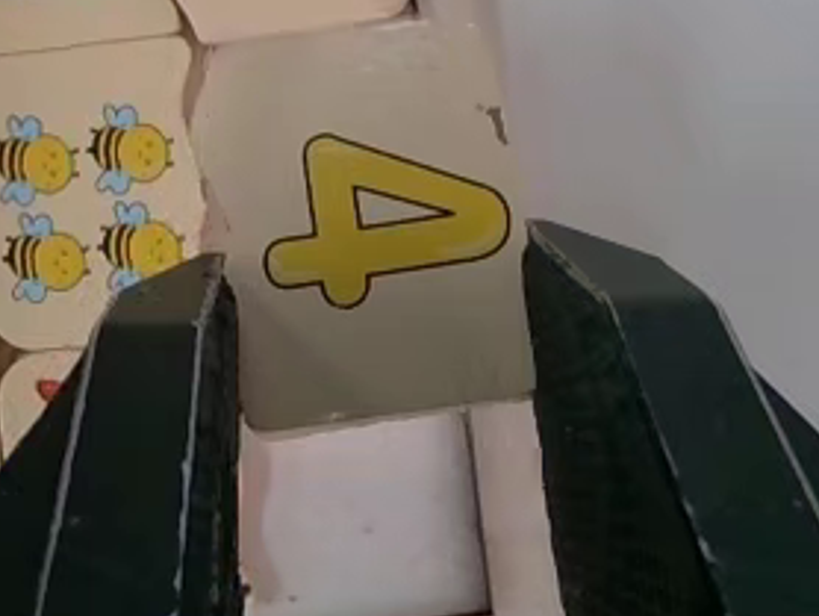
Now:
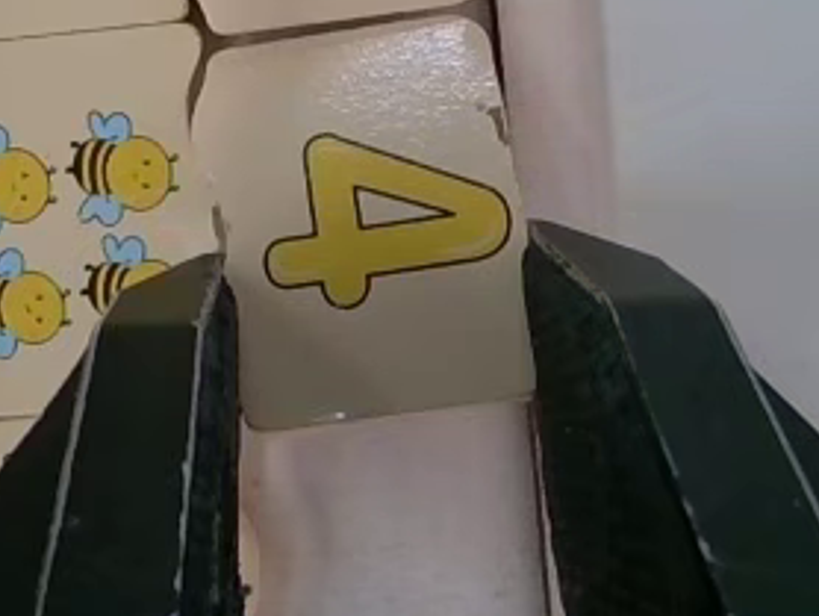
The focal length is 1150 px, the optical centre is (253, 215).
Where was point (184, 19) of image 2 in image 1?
[177, 33]
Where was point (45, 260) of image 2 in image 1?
[69, 223]
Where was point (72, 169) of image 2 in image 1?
[91, 150]
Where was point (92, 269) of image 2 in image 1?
[106, 230]
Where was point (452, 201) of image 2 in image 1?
moved
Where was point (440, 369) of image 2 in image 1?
moved
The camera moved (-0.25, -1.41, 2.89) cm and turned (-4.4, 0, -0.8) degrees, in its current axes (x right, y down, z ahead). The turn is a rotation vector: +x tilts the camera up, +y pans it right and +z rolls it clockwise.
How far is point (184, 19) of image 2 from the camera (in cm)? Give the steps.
In image 1: (177, 33)
Lens distortion: small
Without the rotation = (177, 33) rotated by (4.4, 0, 0.8) degrees = (179, -60)
Parallax in y = -60 - 19 = -79 px
Pixels from centre = -60 - 215 = -275 px
Depth = (focal length * move down - pixels from centre * move ahead) / parallax = (1150 * (-1.41) - (-275) * 2.89) / (-79) = (-1621.5 - (-794.75)) / (-79) = -826.75 / (-79) = 10.5 cm
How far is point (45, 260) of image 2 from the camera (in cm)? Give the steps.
In image 1: (69, 223)
Lens distortion: small
Without the rotation = (69, 223) rotated by (4.4, 0, 0.8) degrees = (69, 132)
Parallax in y = 132 - 260 = -128 px
Pixels from centre = 132 - 215 = -83 px
Depth = (focal length * move down - pixels from centre * move ahead) / parallax = (1150 * (-1.41) - (-83) * 2.89) / (-128) = (-1621.5 - (-239.87)) / (-128) = -1381.63 / (-128) = 10.8 cm
